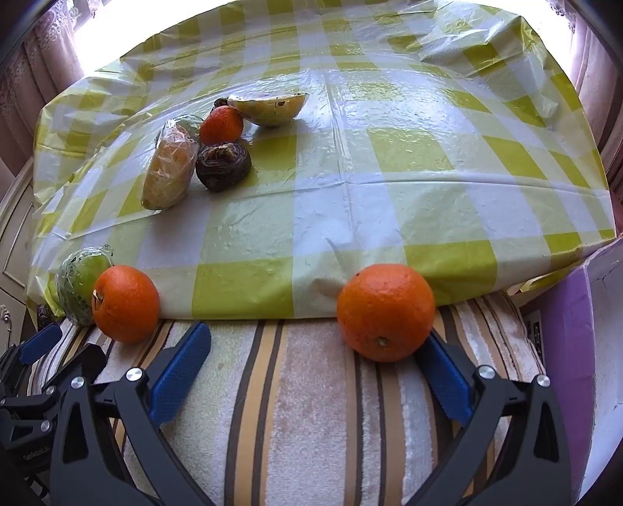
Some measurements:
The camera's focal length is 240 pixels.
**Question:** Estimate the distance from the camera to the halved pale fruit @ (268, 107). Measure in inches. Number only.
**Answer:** 5.8

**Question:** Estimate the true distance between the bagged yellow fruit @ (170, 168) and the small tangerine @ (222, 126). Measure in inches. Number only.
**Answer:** 2.6

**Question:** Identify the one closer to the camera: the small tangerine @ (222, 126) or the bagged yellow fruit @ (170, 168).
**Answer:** bagged yellow fruit

